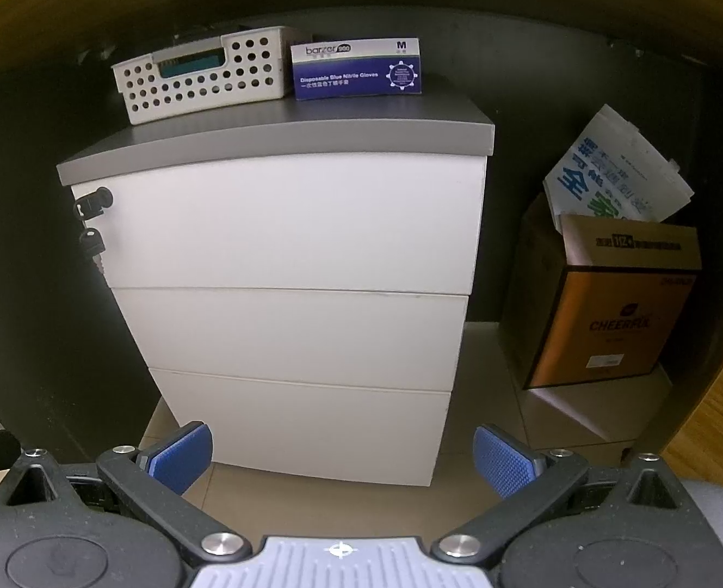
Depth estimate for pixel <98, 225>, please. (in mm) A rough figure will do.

around 360 millimeters

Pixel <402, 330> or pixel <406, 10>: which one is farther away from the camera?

pixel <406, 10>

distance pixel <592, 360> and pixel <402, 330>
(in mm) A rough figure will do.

around 599 millimeters

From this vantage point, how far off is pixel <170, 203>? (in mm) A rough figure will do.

around 341 millimeters

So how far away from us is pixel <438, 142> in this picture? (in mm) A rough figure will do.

around 283 millimeters

